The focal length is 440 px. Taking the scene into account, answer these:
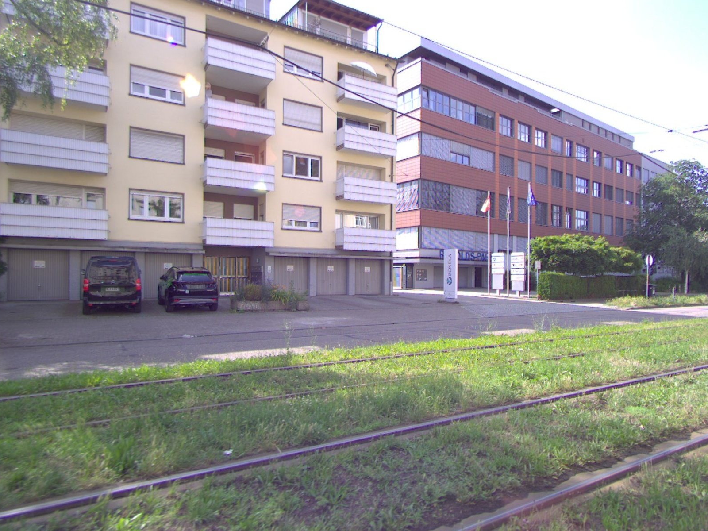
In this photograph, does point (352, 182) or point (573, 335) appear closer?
point (573, 335)

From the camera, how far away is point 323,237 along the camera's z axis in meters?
25.4

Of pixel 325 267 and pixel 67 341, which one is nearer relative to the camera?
pixel 67 341

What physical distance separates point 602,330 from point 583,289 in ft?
64.7

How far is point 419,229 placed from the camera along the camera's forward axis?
4075cm

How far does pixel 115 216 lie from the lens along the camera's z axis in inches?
781

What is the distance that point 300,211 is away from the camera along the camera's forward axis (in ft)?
81.4

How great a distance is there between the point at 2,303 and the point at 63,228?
3.53 m

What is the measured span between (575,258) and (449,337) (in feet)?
70.7

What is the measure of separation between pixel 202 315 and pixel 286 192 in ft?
36.5

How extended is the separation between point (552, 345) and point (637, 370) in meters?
1.98

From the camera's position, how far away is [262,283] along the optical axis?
17.8 m

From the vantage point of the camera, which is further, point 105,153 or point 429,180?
point 429,180

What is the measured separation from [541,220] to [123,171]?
157 ft

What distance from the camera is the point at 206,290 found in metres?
16.4

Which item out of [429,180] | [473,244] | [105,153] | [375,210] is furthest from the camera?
[473,244]

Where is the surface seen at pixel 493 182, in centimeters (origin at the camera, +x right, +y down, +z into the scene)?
(1511, -869, 4761)

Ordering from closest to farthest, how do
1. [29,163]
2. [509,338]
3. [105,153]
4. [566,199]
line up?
[509,338]
[29,163]
[105,153]
[566,199]

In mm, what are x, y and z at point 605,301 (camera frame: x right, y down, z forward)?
(13968, 1903, 24567)

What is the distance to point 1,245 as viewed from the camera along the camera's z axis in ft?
57.9

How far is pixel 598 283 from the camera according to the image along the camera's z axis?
29627 mm

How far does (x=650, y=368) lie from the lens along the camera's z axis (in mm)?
6986

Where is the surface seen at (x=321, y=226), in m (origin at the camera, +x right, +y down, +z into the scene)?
(-1.93, -2.19, 25.41)
